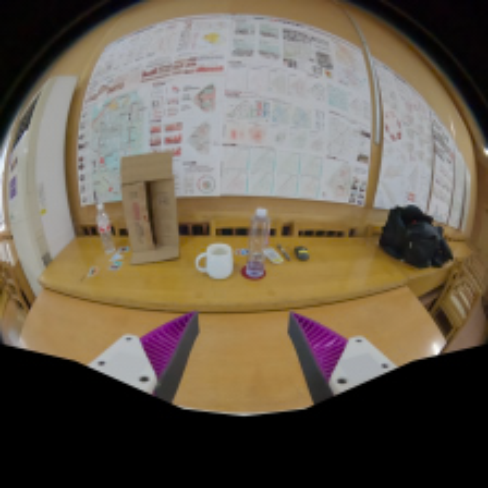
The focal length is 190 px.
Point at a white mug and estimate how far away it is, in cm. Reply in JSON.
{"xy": [218, 258], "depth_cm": 58.4}
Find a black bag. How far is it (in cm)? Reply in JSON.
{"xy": [399, 236], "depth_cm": 73.8}
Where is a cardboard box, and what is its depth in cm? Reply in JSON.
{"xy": [149, 181], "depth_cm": 66.5}
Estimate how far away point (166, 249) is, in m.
0.768
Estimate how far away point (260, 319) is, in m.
0.545
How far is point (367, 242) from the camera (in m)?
0.961
